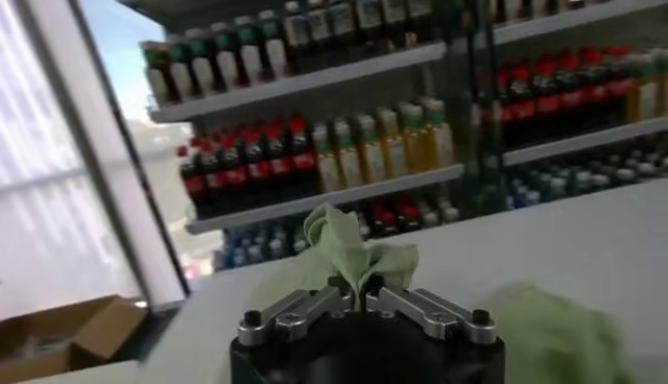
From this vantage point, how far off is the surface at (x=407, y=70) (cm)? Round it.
133 cm.
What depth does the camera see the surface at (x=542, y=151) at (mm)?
1048 mm.
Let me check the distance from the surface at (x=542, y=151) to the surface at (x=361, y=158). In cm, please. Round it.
55 cm.
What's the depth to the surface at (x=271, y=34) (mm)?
997 mm.
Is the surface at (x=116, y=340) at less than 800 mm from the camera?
Nope.
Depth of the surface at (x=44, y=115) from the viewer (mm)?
1676 mm.
